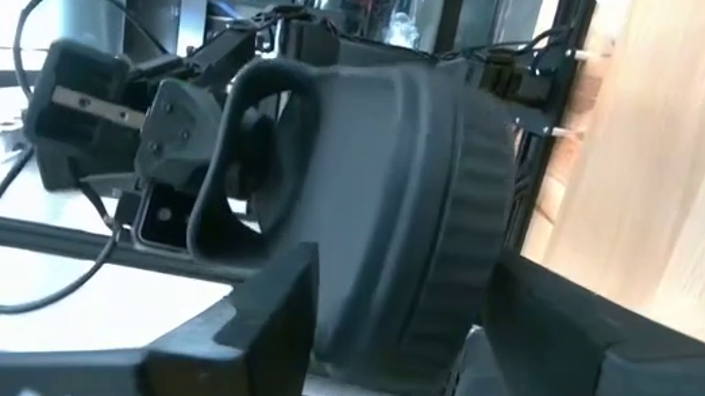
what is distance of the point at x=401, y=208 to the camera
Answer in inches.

Somewhere near 3.7 inches.

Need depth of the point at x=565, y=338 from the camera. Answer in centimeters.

That's 6.8 centimeters.

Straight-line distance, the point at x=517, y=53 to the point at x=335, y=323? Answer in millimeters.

They're about 632 millimeters apart.

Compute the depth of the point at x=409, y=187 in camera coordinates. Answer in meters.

0.093 meters or so.

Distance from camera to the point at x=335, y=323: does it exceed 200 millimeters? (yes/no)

no

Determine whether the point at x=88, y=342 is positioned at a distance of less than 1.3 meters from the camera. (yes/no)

yes

